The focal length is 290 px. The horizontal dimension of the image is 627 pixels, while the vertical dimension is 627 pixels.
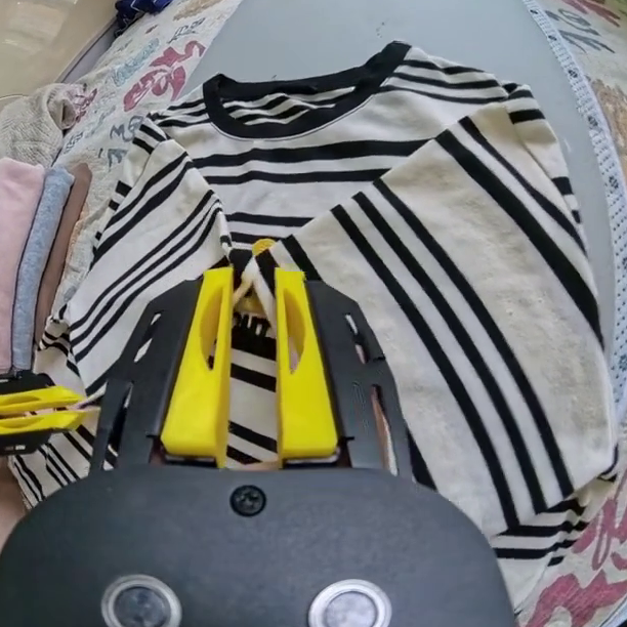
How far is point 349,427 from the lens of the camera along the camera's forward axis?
6.9cm

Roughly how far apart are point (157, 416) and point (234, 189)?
175 millimetres

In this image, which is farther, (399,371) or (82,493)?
(399,371)

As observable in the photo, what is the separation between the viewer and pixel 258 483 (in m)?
0.050

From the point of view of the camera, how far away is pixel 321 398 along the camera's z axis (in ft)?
0.246

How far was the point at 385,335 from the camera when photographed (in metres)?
0.142

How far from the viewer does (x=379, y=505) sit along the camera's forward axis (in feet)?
0.165

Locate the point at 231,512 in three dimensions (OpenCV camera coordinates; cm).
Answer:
(-1.3, 3.7, 4.5)

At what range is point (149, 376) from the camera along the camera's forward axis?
6.9cm

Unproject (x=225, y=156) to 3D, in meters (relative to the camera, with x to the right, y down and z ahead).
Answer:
(-0.066, -0.125, 0.201)

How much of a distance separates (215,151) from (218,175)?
29mm

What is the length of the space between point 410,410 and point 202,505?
110 millimetres

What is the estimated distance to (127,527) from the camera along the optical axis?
3.8 cm

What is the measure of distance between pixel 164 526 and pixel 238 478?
0.054 ft

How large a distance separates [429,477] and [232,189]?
0.215 metres

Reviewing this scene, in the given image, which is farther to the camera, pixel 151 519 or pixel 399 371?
pixel 399 371

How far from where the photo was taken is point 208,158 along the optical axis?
0.207 metres

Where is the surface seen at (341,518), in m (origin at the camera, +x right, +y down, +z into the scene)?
(0.007, 0.038, 0.047)

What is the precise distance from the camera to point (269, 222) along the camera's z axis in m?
0.175

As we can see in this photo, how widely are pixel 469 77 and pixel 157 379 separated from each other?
0.804ft

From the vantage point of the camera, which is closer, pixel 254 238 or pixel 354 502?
pixel 354 502
